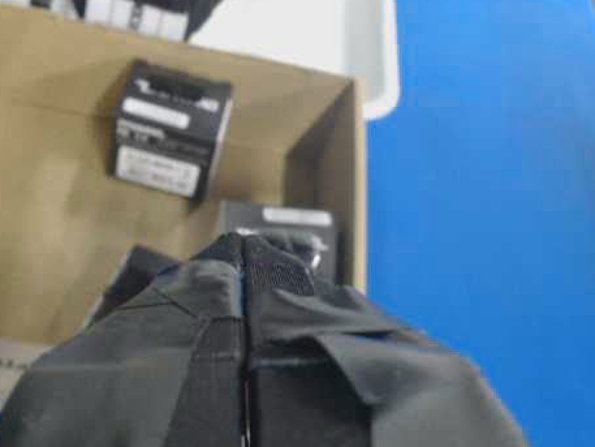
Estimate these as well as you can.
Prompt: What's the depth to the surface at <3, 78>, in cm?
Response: 44.2cm

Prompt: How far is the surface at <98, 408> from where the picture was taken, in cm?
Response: 7.6cm

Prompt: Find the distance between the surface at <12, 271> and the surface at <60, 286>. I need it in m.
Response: 0.024m

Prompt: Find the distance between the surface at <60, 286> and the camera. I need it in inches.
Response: 15.2in

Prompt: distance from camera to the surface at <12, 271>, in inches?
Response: 15.2in

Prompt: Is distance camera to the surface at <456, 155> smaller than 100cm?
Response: yes

